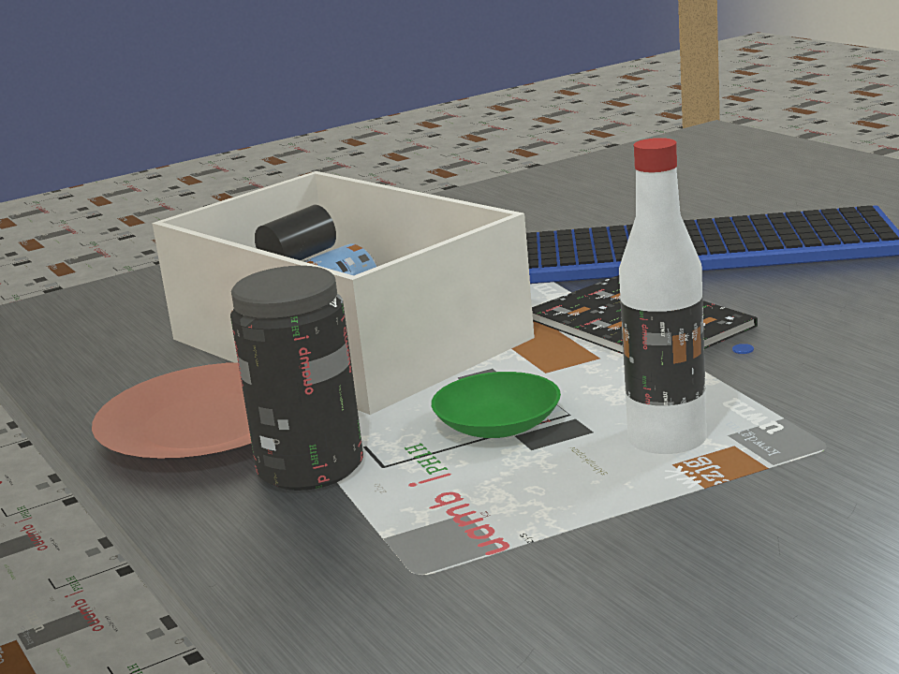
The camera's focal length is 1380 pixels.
> Is the keyboard at x=723, y=242 more distant from the camera than 3 ft? Return a boolean.
True
> Depth check: is the surface at x=540, y=315 in front of the bottle at x=662, y=313 from the camera's point of view? Return a boolean.
False
> please estimate depth for the jar at x=297, y=376
(Unit: feet) Answer in a sentence.
The jar at x=297, y=376 appears at a camera distance of 3.3 ft.
> camera to the surface at x=281, y=328 distance pls
(Unit: feet) Answer in a sentence.
The camera is separated from the surface at x=281, y=328 by 3.2 ft.
